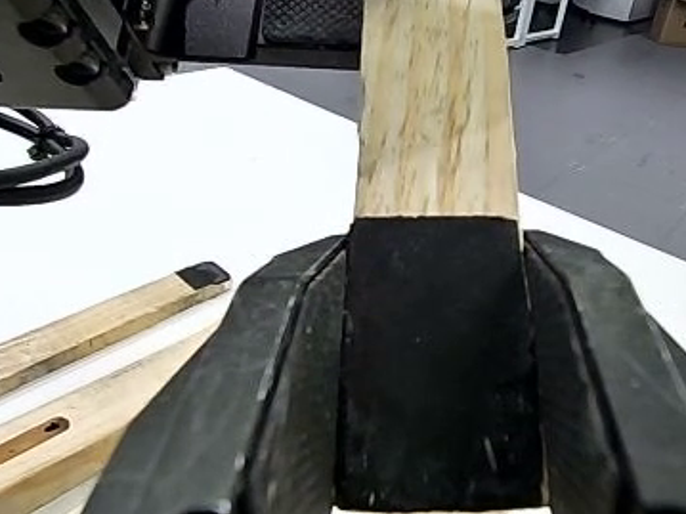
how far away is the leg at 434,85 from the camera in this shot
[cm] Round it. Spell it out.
eleven centimetres
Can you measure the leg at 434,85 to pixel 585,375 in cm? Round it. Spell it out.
seven centimetres
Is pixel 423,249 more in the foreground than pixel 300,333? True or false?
false
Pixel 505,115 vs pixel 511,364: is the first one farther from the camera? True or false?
true
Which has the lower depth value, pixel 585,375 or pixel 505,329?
pixel 585,375
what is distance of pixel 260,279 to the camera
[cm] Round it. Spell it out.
eight centimetres
